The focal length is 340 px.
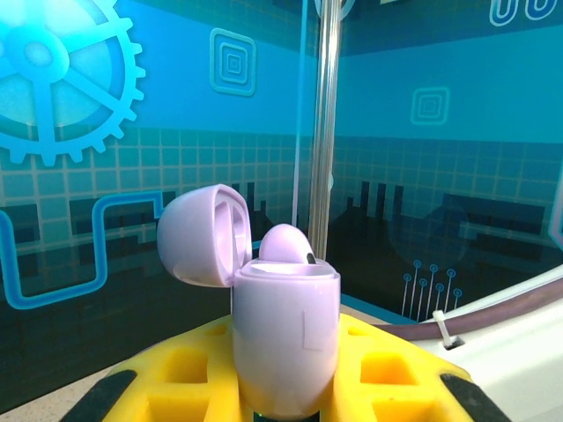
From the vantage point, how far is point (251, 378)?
6.2 cm

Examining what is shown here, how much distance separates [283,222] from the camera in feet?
2.802

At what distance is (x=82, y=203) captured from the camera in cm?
51.6

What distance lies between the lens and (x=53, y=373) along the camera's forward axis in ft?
1.703

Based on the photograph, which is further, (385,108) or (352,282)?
(352,282)

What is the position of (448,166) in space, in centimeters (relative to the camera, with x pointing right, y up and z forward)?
(34.1, 9.2, 69.8)

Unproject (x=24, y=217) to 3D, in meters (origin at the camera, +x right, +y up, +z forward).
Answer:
(-0.353, -0.008, 0.465)

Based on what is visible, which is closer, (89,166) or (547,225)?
(89,166)

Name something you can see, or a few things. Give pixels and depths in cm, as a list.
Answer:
- lavender charging case (286, 338): 6.0 cm

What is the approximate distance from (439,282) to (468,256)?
0.283ft

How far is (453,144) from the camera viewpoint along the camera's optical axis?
686 mm

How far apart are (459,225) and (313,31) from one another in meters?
0.555

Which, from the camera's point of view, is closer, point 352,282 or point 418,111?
point 418,111

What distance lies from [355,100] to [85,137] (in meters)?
0.588

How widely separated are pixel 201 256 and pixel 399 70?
790 mm

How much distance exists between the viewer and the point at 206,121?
64.9 centimetres

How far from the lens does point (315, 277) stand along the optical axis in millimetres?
62

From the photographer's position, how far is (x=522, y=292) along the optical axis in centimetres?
16.1
